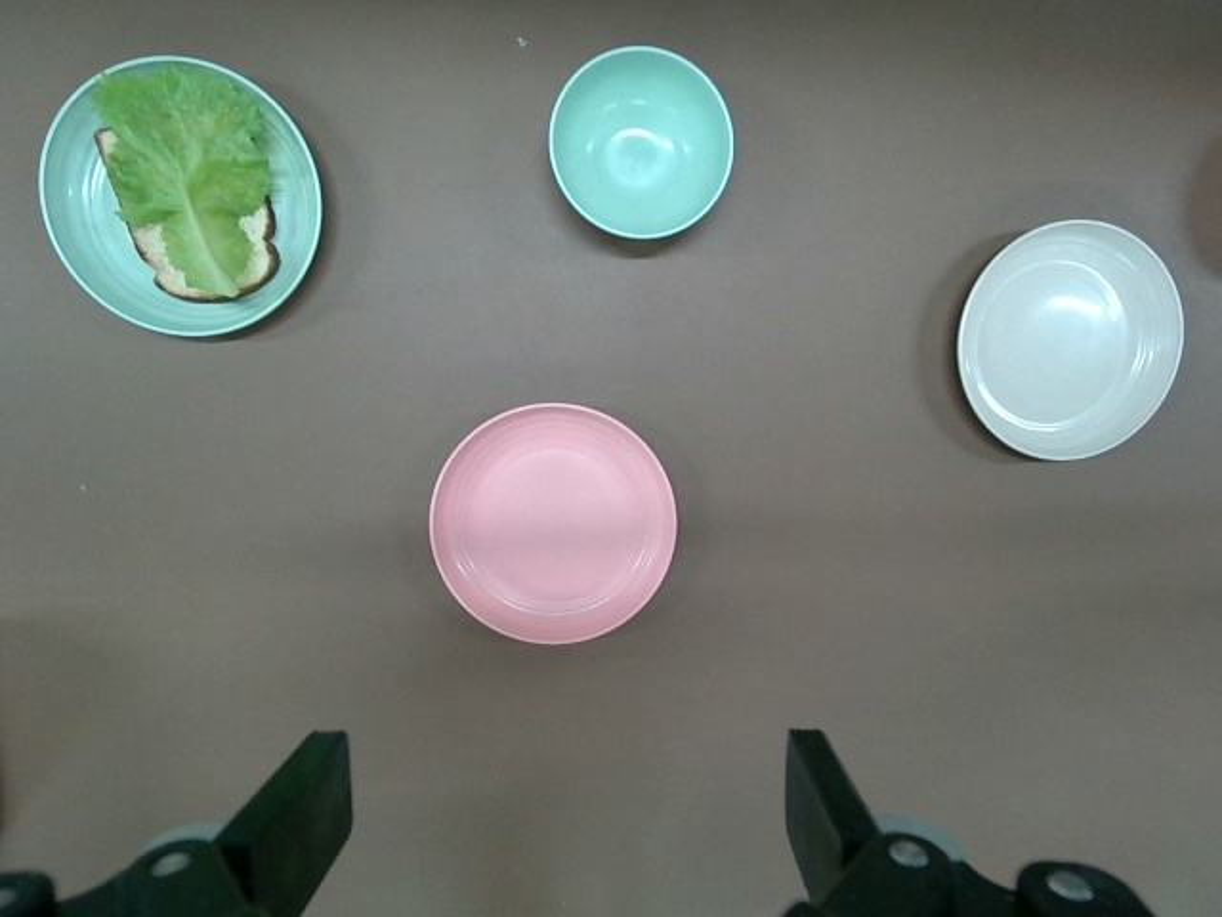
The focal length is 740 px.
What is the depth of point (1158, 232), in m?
0.620
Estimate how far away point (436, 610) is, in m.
0.625
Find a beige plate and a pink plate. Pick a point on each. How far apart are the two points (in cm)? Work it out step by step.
Beige plate: at (1072, 341), depth ≈ 61.8 cm
Pink plate: at (556, 520), depth ≈ 61.9 cm
Difference in the image plane ≈ 45.9 cm
Depth difference = 61.9 − 61.8 = 0.1 cm
Total distance = √(difference in the image plane² + depth difference²) = √(45.9² + 0.1²) = 45.9 cm
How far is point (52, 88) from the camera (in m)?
0.552
